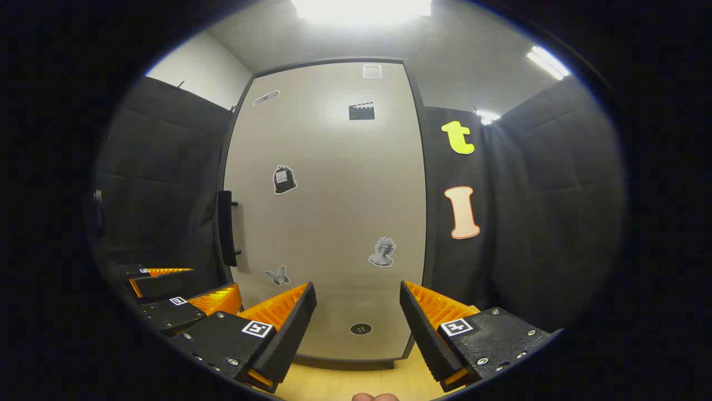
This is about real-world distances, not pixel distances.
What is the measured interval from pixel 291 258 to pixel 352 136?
0.785 feet

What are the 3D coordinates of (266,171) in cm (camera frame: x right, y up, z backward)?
(-14.2, 8.9, -27.7)

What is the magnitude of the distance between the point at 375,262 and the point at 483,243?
62.4cm

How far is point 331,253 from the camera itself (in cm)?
27.1

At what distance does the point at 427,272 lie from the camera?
25.6 cm

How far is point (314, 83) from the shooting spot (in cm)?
26.1

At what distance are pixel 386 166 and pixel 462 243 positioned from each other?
588mm

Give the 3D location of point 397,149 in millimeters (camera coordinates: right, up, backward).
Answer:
(69, 115, -250)

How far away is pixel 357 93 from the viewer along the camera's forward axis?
0.252 meters

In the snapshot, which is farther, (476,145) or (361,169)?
(476,145)

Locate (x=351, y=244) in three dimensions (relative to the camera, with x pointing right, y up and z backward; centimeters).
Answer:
(0.1, -4.4, -26.6)

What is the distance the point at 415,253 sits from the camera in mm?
257

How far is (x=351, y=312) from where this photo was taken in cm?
27.5

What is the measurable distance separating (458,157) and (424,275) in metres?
0.631

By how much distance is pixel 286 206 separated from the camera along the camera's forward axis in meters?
0.275

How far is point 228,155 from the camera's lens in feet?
0.956

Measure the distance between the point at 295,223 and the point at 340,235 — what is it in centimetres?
7.4

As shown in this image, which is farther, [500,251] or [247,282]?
[500,251]

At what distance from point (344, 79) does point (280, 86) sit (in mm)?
141

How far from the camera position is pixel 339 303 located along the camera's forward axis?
276 mm

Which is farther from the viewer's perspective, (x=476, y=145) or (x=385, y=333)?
(x=476, y=145)
